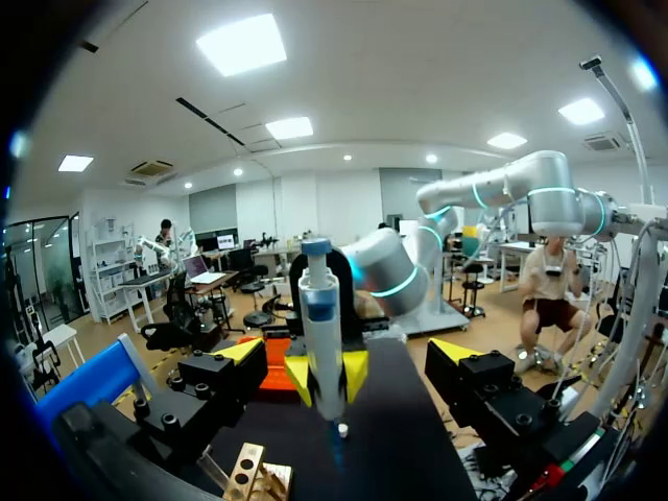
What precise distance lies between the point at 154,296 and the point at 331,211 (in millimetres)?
4772

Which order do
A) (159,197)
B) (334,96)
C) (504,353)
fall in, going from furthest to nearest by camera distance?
(159,197)
(334,96)
(504,353)

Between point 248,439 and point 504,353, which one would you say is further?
point 504,353

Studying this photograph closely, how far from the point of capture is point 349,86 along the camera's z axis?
179.1 centimetres

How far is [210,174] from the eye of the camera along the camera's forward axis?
153.15 inches

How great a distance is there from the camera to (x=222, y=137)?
98.80 inches

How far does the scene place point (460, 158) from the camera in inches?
159.38

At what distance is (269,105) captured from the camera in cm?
200.5

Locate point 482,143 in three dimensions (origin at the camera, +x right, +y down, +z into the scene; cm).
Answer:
(265.5, -226.3, 320.4)

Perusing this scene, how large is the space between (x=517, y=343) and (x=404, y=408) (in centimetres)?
204.2

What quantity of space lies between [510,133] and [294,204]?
479.7 centimetres

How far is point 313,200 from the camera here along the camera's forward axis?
16.595 ft

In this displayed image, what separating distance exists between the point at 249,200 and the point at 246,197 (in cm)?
13.2

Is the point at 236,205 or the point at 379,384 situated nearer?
the point at 379,384

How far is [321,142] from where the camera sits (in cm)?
348.8

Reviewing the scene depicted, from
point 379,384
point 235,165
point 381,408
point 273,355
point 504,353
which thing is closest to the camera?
point 381,408

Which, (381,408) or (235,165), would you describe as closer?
(381,408)

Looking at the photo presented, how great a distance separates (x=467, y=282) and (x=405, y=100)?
234.3cm

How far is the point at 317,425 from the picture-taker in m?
0.38

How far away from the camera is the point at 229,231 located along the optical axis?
5319mm

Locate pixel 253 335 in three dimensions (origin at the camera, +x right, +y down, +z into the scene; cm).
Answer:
(-106.6, 86.9, 233.1)

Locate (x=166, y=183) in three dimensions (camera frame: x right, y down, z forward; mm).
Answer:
(-3685, -1617, 3269)

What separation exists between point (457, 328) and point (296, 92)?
10.215ft
